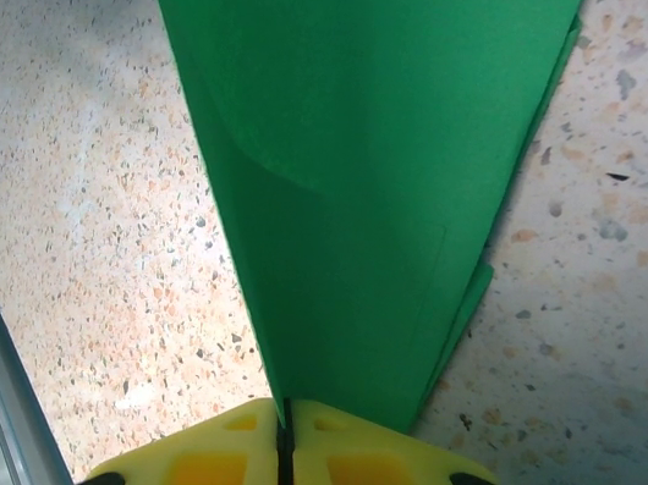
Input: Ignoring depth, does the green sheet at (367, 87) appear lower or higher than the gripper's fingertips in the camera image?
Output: In the camera image, the green sheet at (367, 87) appears higher than the gripper's fingertips.
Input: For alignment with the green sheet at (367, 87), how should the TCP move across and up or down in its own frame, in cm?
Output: The gripper should go 1.7 cm to the right and 5.8 cm up.
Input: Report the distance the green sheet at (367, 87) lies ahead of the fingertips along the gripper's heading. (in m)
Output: Approx. 0.037 m.
